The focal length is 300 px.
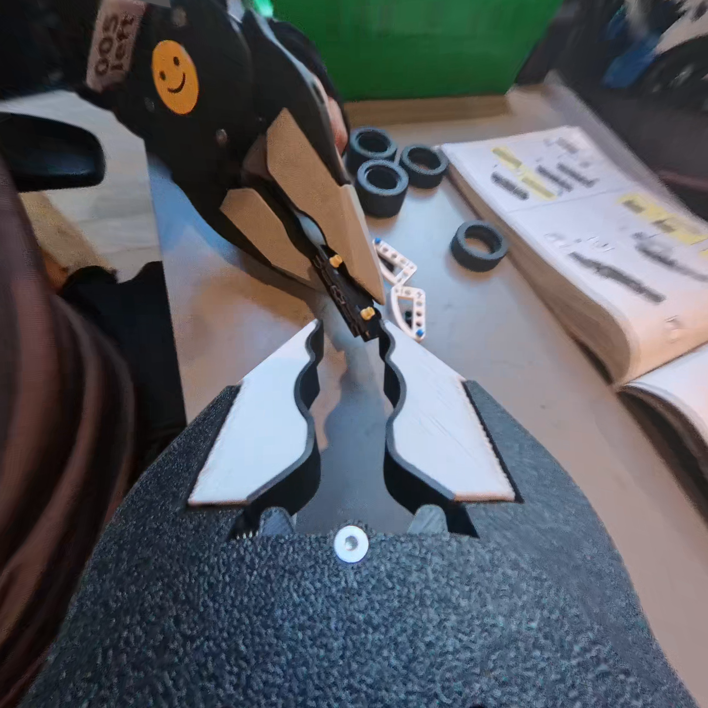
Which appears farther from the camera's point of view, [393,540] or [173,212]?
[173,212]

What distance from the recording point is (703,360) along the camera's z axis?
20.5 cm

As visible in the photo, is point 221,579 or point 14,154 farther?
point 14,154

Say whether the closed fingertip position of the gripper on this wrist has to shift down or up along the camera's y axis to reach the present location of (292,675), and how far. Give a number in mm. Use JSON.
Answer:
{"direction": "down", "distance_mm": 56}

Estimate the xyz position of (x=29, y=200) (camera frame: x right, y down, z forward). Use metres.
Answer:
(-0.726, -0.343, 0.665)

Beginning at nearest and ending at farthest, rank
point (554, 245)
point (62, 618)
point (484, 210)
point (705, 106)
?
point (62, 618), point (554, 245), point (484, 210), point (705, 106)

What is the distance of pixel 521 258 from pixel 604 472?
6.36 inches

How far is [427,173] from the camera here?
0.259 m

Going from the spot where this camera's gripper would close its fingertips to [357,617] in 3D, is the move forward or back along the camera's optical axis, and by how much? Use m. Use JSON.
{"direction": "back", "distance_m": 0.109}

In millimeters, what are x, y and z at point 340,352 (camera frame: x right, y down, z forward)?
(-9, -1, 194)

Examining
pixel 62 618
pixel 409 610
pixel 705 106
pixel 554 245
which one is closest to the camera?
pixel 409 610

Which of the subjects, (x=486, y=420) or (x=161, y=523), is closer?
(x=161, y=523)

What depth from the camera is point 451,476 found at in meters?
0.067

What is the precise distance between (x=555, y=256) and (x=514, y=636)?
0.248 metres

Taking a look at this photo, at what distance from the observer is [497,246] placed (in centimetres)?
24.1

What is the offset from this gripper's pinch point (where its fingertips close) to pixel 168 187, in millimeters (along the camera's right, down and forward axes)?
(-145, -116, 80)

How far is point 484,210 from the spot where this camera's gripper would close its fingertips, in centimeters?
18.9

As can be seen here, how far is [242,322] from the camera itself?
19.4 cm

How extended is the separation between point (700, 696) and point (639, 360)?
17.0 cm

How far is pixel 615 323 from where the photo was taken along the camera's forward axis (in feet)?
0.633

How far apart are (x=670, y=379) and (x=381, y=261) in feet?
0.673

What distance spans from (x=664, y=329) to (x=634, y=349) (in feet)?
0.107

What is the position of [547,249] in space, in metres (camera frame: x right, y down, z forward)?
(0.147, -0.080, 0.226)

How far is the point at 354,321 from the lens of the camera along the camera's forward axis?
0.149m

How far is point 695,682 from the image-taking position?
14.5 centimetres

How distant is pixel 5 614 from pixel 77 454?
0.233 feet

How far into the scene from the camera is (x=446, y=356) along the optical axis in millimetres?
204
